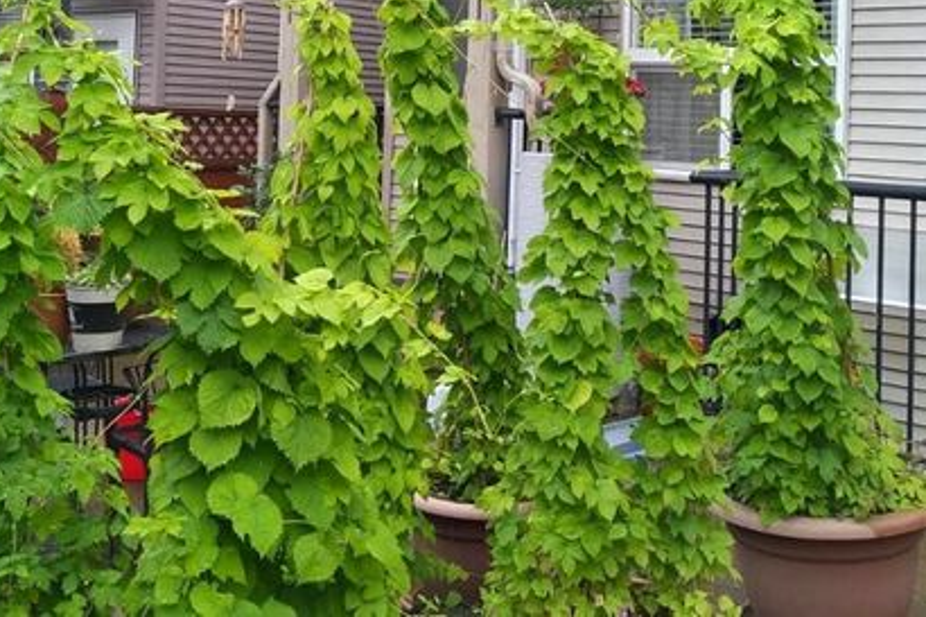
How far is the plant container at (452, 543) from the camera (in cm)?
404.3
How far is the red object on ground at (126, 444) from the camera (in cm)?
512.1
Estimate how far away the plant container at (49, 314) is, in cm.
480.3
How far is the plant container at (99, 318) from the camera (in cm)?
481.2
